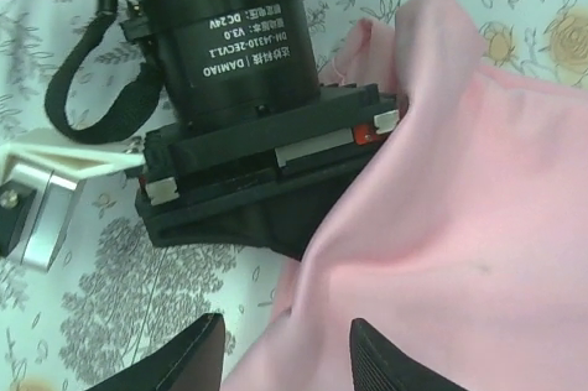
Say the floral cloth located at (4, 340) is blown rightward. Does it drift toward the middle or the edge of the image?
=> the middle
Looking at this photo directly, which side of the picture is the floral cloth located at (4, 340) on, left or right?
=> left
